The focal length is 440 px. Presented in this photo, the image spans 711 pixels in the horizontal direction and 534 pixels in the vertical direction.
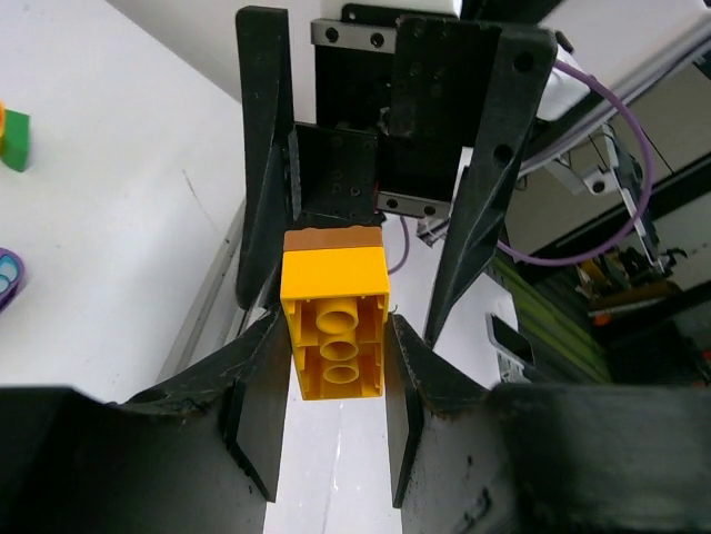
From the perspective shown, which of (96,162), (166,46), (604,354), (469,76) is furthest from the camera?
(604,354)

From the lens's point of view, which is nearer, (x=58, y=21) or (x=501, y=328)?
(x=58, y=21)

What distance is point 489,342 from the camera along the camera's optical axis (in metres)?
0.86

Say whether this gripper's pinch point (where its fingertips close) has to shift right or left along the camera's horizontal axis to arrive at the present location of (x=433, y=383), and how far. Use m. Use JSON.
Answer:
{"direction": "right", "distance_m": 0.021}

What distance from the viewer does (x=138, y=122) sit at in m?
0.55

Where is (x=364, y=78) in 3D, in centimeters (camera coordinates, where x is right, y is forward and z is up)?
(0.4, 20.1, 8.9)

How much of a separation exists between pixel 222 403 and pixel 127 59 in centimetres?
67.2

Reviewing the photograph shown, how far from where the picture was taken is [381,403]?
0.59 m

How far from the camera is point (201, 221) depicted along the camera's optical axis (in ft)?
1.77

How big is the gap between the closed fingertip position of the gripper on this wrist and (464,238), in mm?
59

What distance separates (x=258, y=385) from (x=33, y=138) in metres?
0.50

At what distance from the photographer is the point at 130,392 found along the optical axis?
39.0 centimetres

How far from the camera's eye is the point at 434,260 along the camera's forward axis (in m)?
0.88

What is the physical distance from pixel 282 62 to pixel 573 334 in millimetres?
4106

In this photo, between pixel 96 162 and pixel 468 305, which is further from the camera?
pixel 468 305

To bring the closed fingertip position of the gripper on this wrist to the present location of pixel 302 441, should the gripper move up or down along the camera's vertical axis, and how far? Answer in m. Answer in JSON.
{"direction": "down", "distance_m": 0.170}

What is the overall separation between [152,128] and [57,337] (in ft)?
1.01

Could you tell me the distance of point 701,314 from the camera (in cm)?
355.5

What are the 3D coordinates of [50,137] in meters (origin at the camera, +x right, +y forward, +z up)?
(-0.326, 0.461, 0.142)

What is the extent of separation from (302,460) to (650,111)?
3.64m

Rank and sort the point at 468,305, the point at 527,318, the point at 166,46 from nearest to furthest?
the point at 166,46 < the point at 468,305 < the point at 527,318

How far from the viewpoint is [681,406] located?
1.30 inches

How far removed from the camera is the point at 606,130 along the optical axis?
0.79m

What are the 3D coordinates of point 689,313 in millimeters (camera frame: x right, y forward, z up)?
(2786, 3600, -352)

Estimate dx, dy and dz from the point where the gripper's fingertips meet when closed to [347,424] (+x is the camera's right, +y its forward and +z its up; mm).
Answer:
(-4, 385, -171)

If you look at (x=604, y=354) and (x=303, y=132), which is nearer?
(x=303, y=132)

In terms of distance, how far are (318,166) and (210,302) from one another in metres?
0.33
